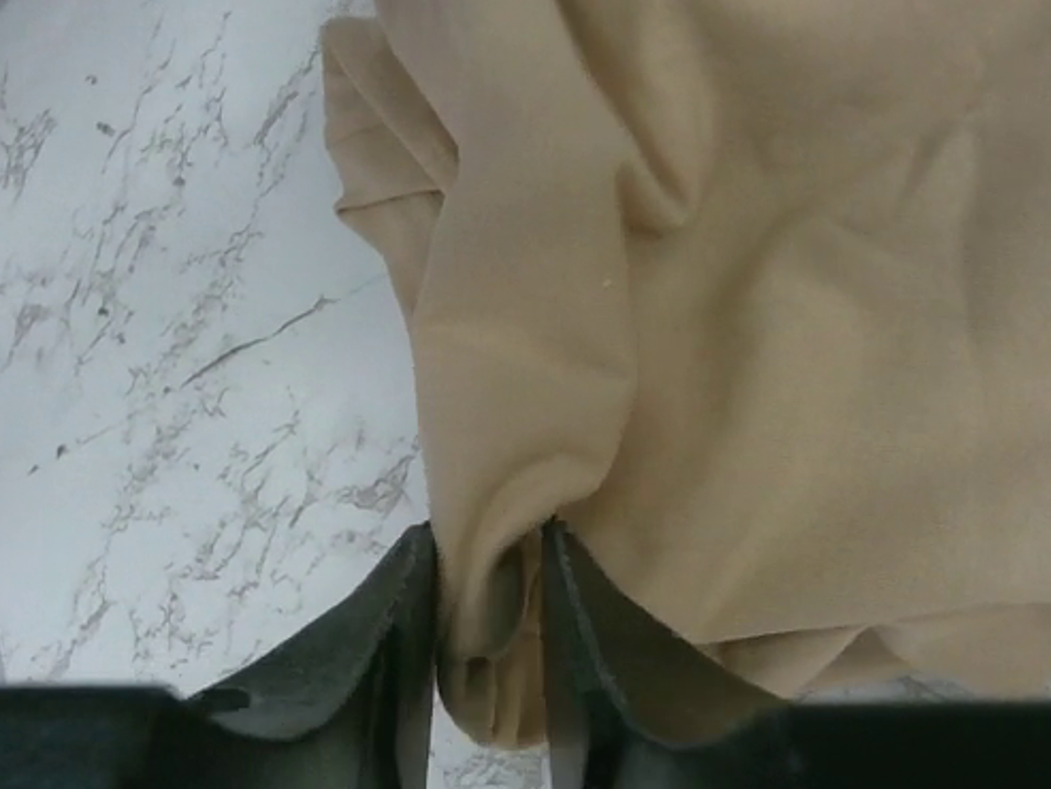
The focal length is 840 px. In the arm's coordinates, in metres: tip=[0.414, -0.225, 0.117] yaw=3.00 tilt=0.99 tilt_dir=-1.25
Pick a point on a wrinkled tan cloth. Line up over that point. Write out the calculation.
Wrinkled tan cloth: pixel (768, 222)
Going straight down, the gripper lands at: (594, 518)
Error right in the picture ~ 0.028 m
Error up in the picture ~ 0.066 m
Picture right, in the arm's axes = (cos(yaw), sin(yaw)) = (cos(3.00), sin(3.00)) = (-0.990, 0.141)
Picture up, in the arm's axes = (-sin(yaw), cos(yaw)) = (-0.141, -0.990)
Move = error right * picture right + error up * picture up = 0.028 * (-0.990, 0.141) + 0.066 * (-0.141, -0.990) = (-0.037, -0.061) m
Target = tip + move = (0.414, -0.225) + (-0.037, -0.061) = (0.377, -0.286) m
Distance to move = sqrt((-0.037)**2 + (-0.061)**2) = 0.071 m
Lined up to begin with (within 0.02 m)? 0.071 >= 0.02, so no
